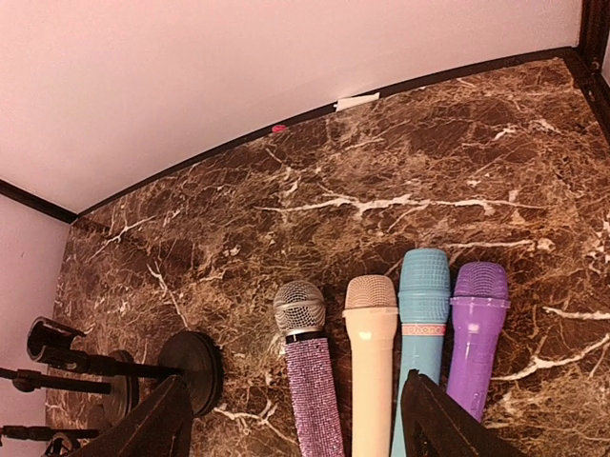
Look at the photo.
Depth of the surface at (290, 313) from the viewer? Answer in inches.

11.2 inches.

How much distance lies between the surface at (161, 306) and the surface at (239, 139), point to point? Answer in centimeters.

28.3 centimeters.

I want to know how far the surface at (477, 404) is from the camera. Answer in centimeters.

19.3 centimeters.

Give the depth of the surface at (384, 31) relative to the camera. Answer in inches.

12.5 inches.

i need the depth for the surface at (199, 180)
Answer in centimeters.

50.0 centimeters.

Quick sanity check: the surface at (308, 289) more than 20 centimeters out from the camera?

Yes.

